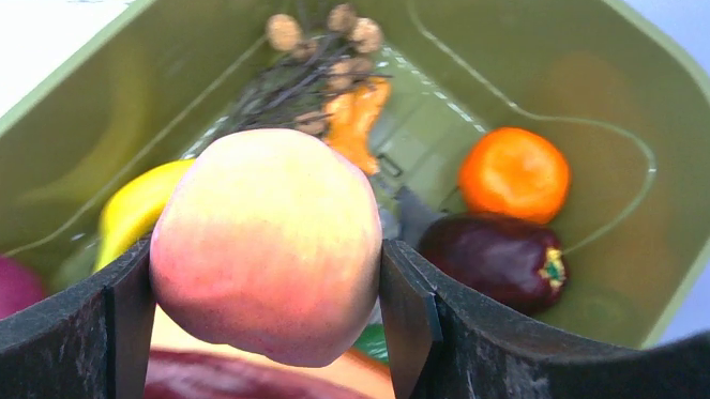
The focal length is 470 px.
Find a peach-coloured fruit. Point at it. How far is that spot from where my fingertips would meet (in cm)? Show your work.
Where the fingertips would meet: pixel (272, 249), depth ≈ 14.9 cm
Peach-coloured fruit: pixel (266, 236), depth ≈ 11.6 cm
Forward = object depth - fingertip depth = 11.6 - 14.9 = -3.3 cm
Right of the fingertips ≈ 0.0 cm
Down from the fingertips ≈ -0.7 cm
Straight-line distance = √(forward² + right² + down²) = √((-3.3)² + 0.0² + (-0.7)²) = 3.4 cm
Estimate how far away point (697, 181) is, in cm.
23.2
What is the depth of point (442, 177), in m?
0.357
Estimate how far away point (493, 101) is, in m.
0.342
